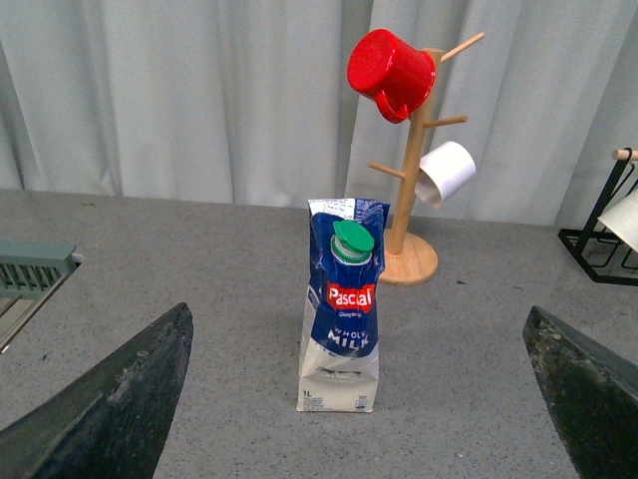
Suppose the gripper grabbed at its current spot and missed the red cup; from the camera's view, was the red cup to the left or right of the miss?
right
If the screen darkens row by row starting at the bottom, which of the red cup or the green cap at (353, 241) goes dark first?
the green cap
